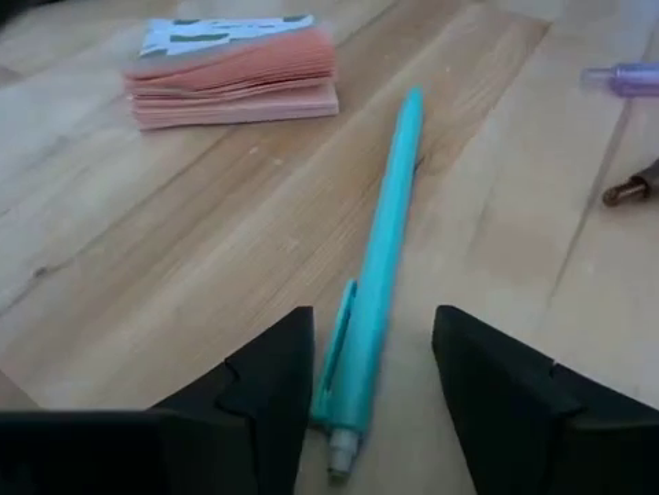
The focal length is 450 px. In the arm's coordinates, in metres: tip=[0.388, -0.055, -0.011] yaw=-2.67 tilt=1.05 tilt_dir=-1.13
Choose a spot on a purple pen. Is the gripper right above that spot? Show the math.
Purple pen: at (634, 80)
Where the gripper would land: (379, 329)
Offset right in the image ≈ 0.112 m
Offset up in the image ≈ 0.117 m
Image right, in the arm's axes = (cos(yaw), sin(yaw)) = (cos(-2.67), sin(-2.67)) = (-0.891, -0.454)
Image up, in the arm's axes = (-sin(yaw), cos(yaw)) = (0.454, -0.891)
Move = offset right · image right + offset up · image up = 0.112 · (-0.891, -0.454) + 0.117 · (0.454, -0.891) = (-0.047, -0.155) m
Target = tip + move = (0.388, -0.055) + (-0.047, -0.155) = (0.341, -0.210) m
Length of the move = √((-0.047)² + (-0.155)²) = 0.162 m
Lined up (within 0.02 m)? 0.162 ≥ 0.02, so no
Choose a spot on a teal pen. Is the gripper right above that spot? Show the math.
Teal pen: at (345, 387)
Where the gripper would land: (379, 329)
Offset right in the image ≈ -0.008 m
Offset up in the image ≈ -0.016 m
Image right, in the arm's axes = (cos(yaw), sin(yaw)) = (cos(-2.67), sin(-2.67)) = (-0.891, -0.454)
Image up, in the arm's axes = (-sin(yaw), cos(yaw)) = (0.454, -0.891)
Move = offset right · image right + offset up · image up = -0.008 · (-0.891, -0.454) + (-0.016) · (0.454, -0.891) = (0.000, 0.018) m
Target = tip + move = (0.388, -0.055) + (0.000, 0.018) = (0.388, -0.037) m
Length of the move = √(0.000² + 0.018²) = 0.018 m
Lined up (within 0.02 m)? 0.018 < 0.02, so yes
